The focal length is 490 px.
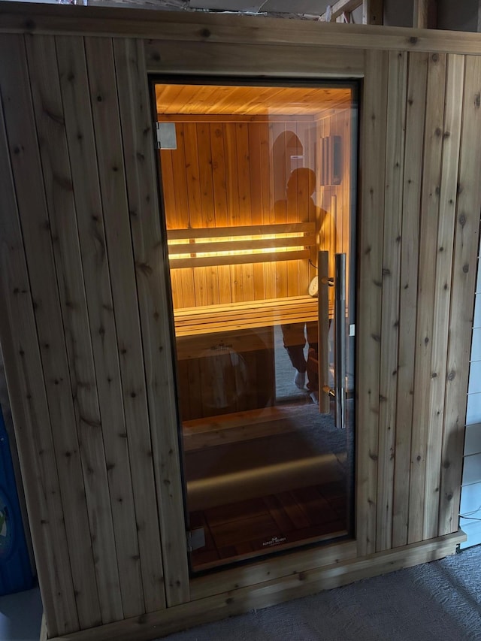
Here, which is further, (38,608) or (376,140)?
(38,608)

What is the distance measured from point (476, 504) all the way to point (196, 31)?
2.12 metres

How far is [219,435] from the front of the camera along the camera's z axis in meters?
2.09

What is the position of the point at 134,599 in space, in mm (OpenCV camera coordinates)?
(-372, 983, 1729)

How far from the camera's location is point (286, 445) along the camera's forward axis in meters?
2.13

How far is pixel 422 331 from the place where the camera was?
6.03 ft

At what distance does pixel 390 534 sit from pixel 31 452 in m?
1.44

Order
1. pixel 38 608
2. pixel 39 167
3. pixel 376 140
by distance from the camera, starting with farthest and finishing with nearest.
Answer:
pixel 38 608 → pixel 376 140 → pixel 39 167

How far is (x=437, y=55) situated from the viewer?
5.27 feet

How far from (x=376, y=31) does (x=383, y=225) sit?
0.60m

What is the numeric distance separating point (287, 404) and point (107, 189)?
4.01 feet

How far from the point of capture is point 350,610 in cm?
186

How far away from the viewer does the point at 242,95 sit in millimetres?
1686

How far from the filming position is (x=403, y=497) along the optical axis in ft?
6.51

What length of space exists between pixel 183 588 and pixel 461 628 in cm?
101

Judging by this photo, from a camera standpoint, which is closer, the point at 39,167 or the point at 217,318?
the point at 39,167

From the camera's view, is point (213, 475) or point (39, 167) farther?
point (213, 475)

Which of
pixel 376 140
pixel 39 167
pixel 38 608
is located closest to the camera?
pixel 39 167

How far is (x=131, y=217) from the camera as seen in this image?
1.44 m

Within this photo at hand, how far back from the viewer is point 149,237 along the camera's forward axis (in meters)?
1.47

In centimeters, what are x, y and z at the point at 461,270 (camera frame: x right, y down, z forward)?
(82, -19, 183)

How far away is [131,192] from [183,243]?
42cm

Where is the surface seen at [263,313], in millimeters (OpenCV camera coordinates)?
(98, -29, 2094)
